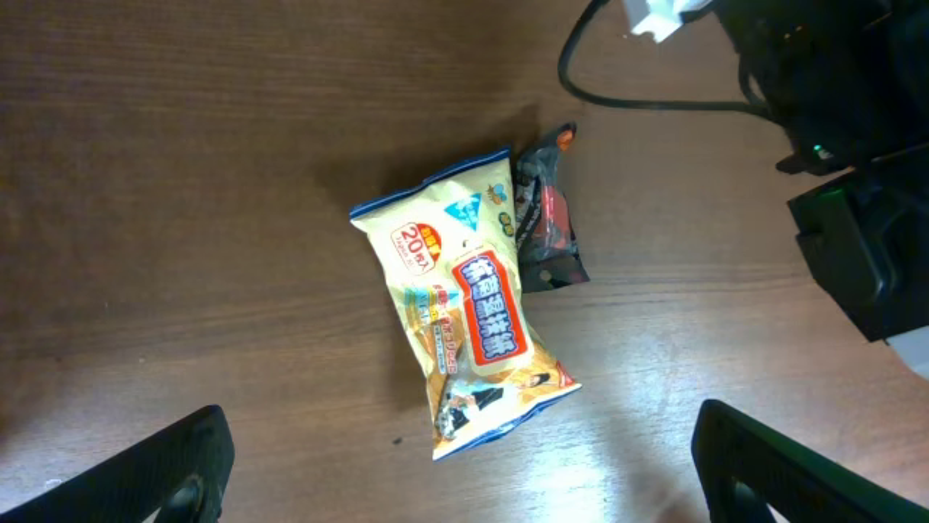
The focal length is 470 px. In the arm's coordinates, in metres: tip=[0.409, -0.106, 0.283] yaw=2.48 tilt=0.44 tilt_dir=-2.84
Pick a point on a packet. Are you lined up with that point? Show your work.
Packet: at (546, 241)
Spot straight below the gripper: (369, 267)
Offset right in the picture ~ 0.137 m
Offset up in the picture ~ 0.023 m
Picture right, in the arm's axes = (cos(yaw), sin(yaw)) = (cos(2.48), sin(2.48)) = (-0.789, 0.614)
Picture up, in the arm's axes = (-sin(yaw), cos(yaw)) = (-0.614, -0.789)
Move = offset right * picture right + offset up * picture up = 0.137 * (-0.789, 0.614) + 0.023 * (-0.614, -0.789) = (-0.122, 0.066) m
Goal = tip + move = (0.409, -0.106) + (-0.122, 0.066) = (0.287, -0.040) m
Distance to move = sqrt((-0.122)**2 + 0.066**2) = 0.139 m
Lined up (within 0.02 m)? 0.139 >= 0.02, so no
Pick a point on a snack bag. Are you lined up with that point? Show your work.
Snack bag: at (440, 227)
Spot straight below the gripper: (369, 267)
Offset right in the picture ~ 0.051 m
Offset up in the picture ~ 0.034 m
Picture right, in the arm's axes = (cos(yaw), sin(yaw)) = (cos(2.48), sin(2.48)) = (-0.789, 0.614)
Picture up, in the arm's axes = (-sin(yaw), cos(yaw)) = (-0.614, -0.789)
Move = offset right * picture right + offset up * picture up = 0.051 * (-0.789, 0.614) + 0.034 * (-0.614, -0.789) = (-0.061, 0.004) m
Goal = tip + move = (0.409, -0.106) + (-0.061, 0.004) = (0.348, -0.102) m
Distance to move = sqrt((-0.061)**2 + 0.004**2) = 0.061 m
Lined up (within 0.02 m)? 0.061 >= 0.02, so no
